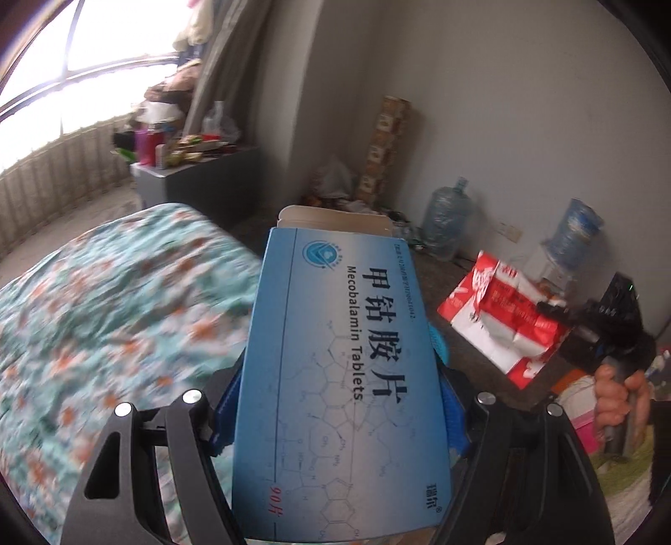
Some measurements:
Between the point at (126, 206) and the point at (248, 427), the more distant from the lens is the point at (126, 206).
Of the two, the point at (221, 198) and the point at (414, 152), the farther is the point at (414, 152).
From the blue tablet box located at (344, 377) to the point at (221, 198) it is 119.9 centimetres.
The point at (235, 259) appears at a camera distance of 33.5 centimetres.
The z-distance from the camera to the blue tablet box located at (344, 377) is 8.1 centimetres.
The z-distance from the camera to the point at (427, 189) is 148.1 centimetres.
